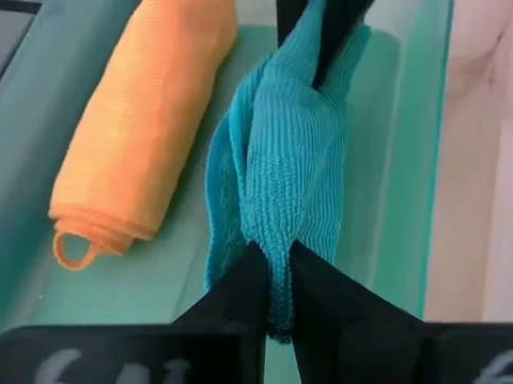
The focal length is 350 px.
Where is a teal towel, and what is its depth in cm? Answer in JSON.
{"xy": [278, 143], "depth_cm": 10.7}
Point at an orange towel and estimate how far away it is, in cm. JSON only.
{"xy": [131, 143], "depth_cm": 15.0}
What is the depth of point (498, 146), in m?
0.143
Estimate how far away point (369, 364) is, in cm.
4.8
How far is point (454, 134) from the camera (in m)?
0.149
